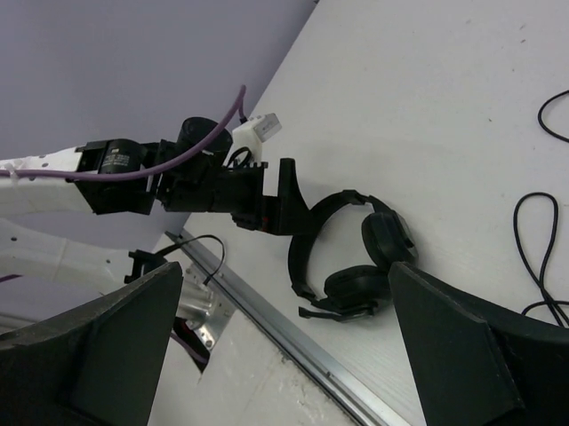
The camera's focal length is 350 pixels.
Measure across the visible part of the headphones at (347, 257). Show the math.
True size: about 17.5 cm
Edges: (313, 317), (381, 201)
Size in pixels = sqrt((381 - 313)^2 + (317 - 201)^2) = 134 px
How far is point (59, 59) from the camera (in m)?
0.660
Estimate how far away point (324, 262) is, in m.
0.521
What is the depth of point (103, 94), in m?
0.719
